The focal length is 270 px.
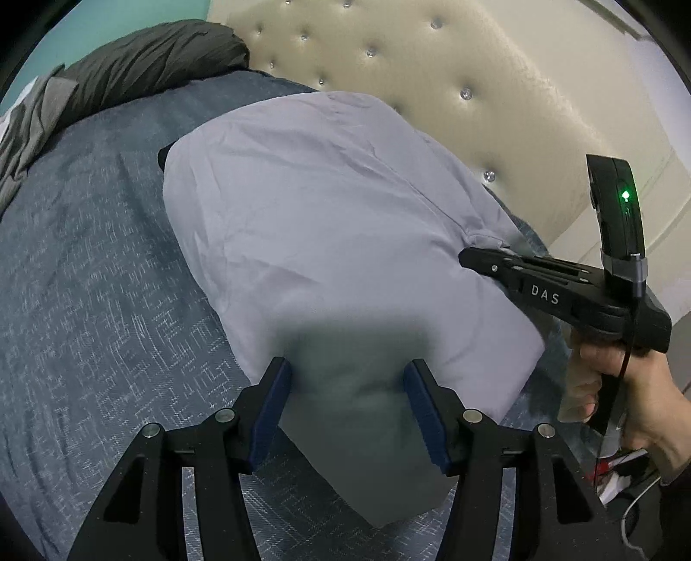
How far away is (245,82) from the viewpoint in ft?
1.48

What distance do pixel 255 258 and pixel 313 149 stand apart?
0.336 ft

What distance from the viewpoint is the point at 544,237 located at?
1.081ft

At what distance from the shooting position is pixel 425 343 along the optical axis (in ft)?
0.42

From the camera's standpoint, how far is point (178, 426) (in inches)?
5.33

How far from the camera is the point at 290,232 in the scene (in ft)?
0.47

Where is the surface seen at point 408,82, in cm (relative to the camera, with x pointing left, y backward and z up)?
(-10.5, -33.4, 35.0)

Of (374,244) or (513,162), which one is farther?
(513,162)

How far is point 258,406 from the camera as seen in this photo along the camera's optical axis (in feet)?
0.26

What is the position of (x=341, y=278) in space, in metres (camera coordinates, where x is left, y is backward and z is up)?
(0.003, -0.135, 0.005)

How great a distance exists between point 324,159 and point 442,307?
13.1 centimetres

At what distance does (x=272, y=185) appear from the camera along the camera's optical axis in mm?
159

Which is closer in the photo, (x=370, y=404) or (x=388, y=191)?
(x=370, y=404)

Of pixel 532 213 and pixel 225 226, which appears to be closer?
pixel 225 226

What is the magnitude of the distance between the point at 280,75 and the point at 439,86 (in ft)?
1.36

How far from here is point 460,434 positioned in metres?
0.07

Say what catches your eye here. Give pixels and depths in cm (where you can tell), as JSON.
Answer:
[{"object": "pale lavender garment", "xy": [323, 215], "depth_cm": 15.2}, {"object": "cream tufted headboard", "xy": [431, 86], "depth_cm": 31.6}, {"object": "blue-grey bedspread", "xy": [86, 281]}]

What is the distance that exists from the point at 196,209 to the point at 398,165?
0.511ft
